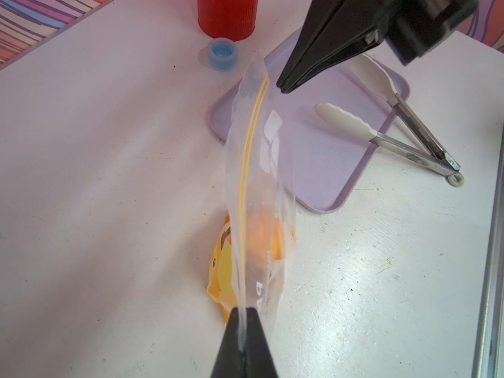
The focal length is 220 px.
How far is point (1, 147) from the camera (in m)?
0.28
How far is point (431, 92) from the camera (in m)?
0.40
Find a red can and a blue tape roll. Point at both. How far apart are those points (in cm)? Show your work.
Red can: at (226, 17), depth ≈ 37.2 cm
Blue tape roll: at (221, 47), depth ≈ 37.4 cm
Offset across the image ≈ 4.7 cm
Depth offset = 37.4 - 37.2 = 0.2 cm
Distance = sqrt(offset across the image^2 + depth offset^2) = sqrt(4.7^2 + 0.2^2) = 4.7 cm
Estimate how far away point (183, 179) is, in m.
0.29
